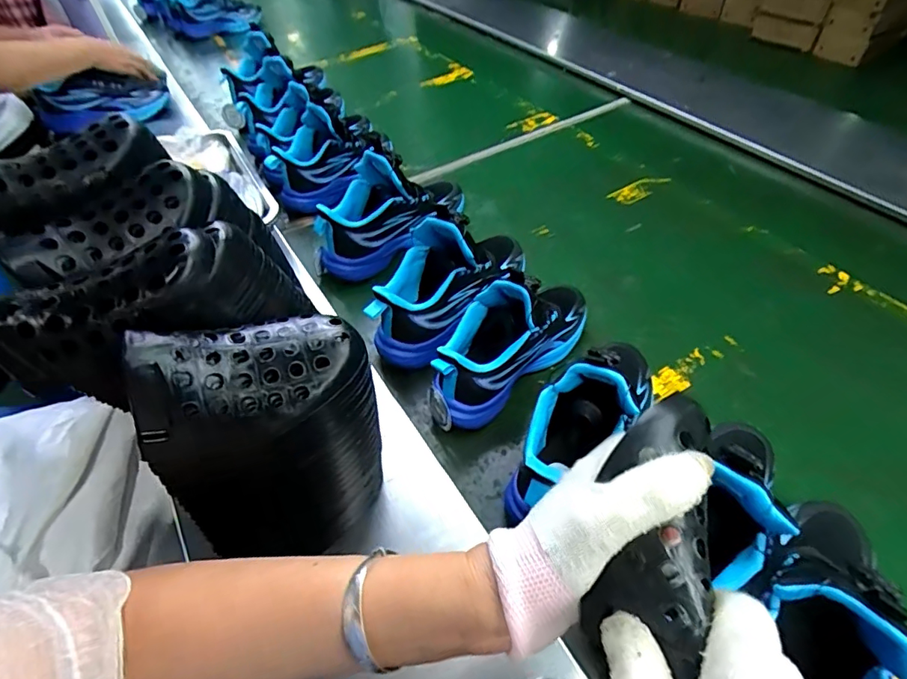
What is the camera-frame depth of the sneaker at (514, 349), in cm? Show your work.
Opposite edges: (433, 419), (581, 292)
Real span across the line of sight ≈ 21.6 cm
Apparent span = √((581 − 433)² + (419 − 292)²) = 195 px
Focal length ≈ 490 px
Depth = focal length × real span ÷ apparent span = 490 × 21.6 ÷ 195 = 54.3 cm
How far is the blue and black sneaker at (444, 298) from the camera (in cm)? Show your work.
Opposite edges: (384, 360), (509, 237)
Real span across the line of sight ≈ 21.6 cm
Apparent span = √((509 − 384)² + (360 − 237)²) = 175 px
Depth = focal length × real span ÷ apparent span = 490 × 21.6 ÷ 175 = 60.5 cm
